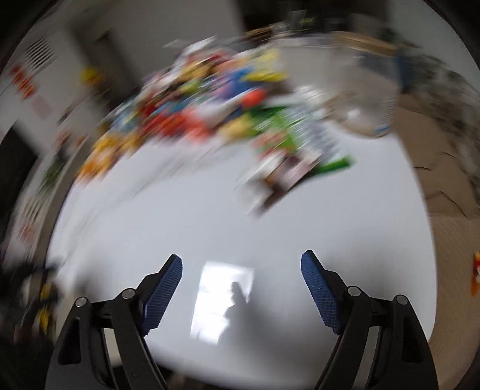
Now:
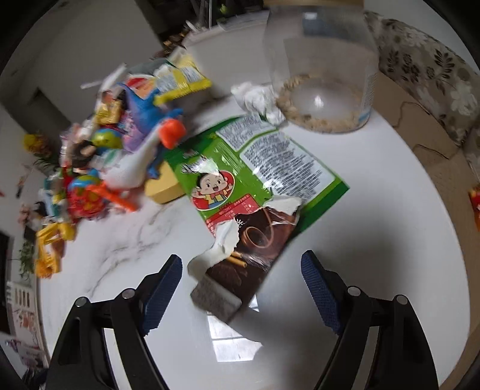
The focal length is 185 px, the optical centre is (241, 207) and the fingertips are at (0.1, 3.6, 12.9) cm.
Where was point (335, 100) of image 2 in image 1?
[364, 114]
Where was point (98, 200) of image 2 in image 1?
[174, 128]
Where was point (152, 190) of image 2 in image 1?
[223, 132]
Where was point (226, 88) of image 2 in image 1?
[296, 85]
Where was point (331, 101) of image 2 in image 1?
[362, 114]
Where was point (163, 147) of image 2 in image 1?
[241, 108]
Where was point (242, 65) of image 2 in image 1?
[311, 72]
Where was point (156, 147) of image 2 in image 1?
[237, 106]
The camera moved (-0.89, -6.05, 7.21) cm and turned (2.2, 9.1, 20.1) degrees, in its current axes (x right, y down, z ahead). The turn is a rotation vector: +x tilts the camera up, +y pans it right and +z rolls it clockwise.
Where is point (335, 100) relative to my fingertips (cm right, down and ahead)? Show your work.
In image 1: (364, 114)
Lens distortion: too large to triangulate
Estimated depth ≈ 15.0 cm
Right of the camera ≈ 9.7 cm
Down from the camera ≈ -11.2 cm
From the fingertips = (right, down, depth) − fingertips = (9.7, -11.2, 15.0) − (0.1, 3.6, 12.9) = (9.6, -14.8, 2.1) cm
Would closing now pinch that exact spot? no
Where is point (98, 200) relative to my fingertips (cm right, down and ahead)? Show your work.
In image 1: (174, 128)
Lens distortion: too large to triangulate
Estimated depth ≈ 18.3 cm
Right of the camera ≈ -18.2 cm
Down from the camera ≈ -0.9 cm
From the fingertips = (right, down, depth) − fingertips = (-18.2, -0.9, 18.3) − (0.1, 3.6, 12.9) = (-18.3, -4.5, 5.4) cm
Would closing now pinch that exact spot? no
